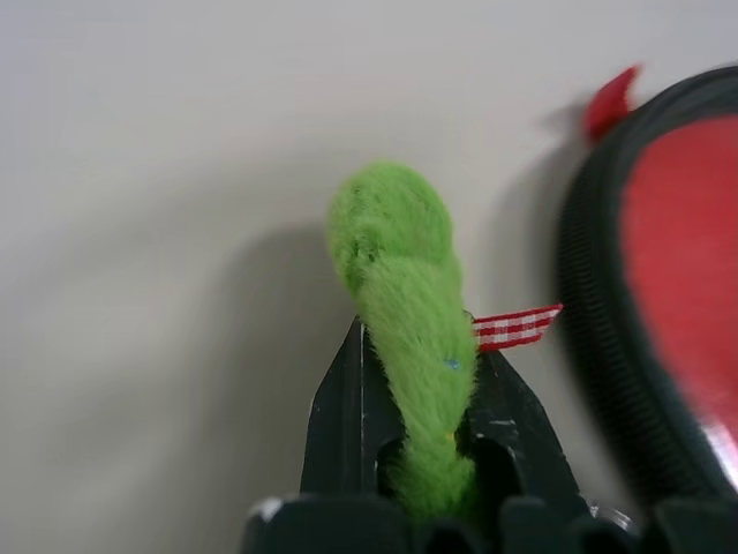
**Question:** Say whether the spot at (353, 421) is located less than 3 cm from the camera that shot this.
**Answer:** No

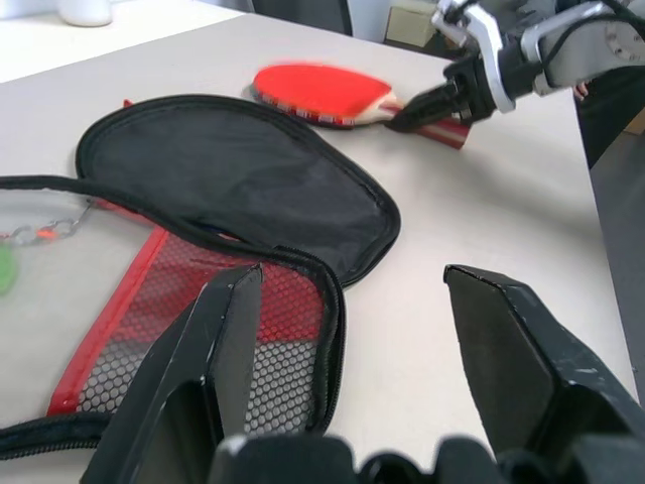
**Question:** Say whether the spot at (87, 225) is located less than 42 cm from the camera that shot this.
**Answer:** Yes

